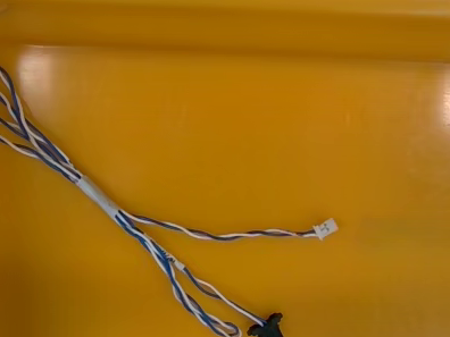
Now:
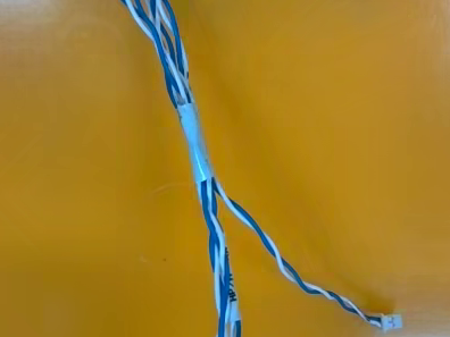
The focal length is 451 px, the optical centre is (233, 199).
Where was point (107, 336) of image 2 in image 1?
out of view
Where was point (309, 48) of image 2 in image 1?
[432, 266]
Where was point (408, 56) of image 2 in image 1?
out of view
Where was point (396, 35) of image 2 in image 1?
out of view
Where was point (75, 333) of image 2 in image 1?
out of view
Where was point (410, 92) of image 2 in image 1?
out of view
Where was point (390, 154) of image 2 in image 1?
out of view
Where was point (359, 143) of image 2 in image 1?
out of view
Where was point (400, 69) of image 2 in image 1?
out of view
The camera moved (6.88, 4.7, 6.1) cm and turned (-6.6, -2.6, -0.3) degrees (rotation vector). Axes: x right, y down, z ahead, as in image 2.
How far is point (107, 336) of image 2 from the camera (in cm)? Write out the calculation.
Same point in image 1: out of view, so can't triangulate
Estimated depth ~ 15.2 cm
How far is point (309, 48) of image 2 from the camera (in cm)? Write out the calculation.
Same point in image 1: (432, 266)
Lens distortion: small
Corrected for the turn = (432, 266) rotated by (6.6, 2.6, 0.3) degrees = (454, 216)
Shift in y = 216 - 48 = 168 px
Pixels from centre = 216 - 199 = 17 px
Depth = (focal length * move down - pixels from centre * move ahead) / shift = (451 * 4.7 - 17 * 6.1) / 168 = (2119.7 - 103.7) / 168 = 2016 / 168 = 12.0 cm
